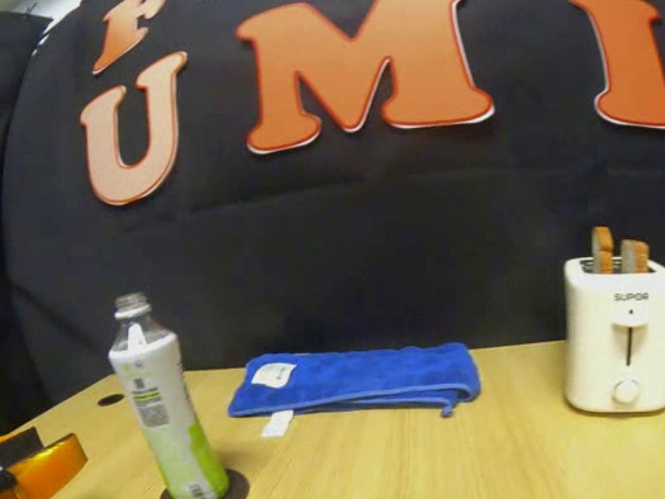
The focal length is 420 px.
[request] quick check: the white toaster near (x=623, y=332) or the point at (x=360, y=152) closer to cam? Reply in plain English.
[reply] The white toaster near (x=623, y=332) is nearer the lens.
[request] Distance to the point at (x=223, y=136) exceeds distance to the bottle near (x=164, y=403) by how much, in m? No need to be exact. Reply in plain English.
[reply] Depth difference is 0.38 metres.
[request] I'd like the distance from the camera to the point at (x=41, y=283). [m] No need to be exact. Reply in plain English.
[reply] The camera is 0.80 metres from the point at (x=41, y=283).
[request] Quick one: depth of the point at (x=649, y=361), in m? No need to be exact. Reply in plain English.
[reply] Depth: 0.30 metres.
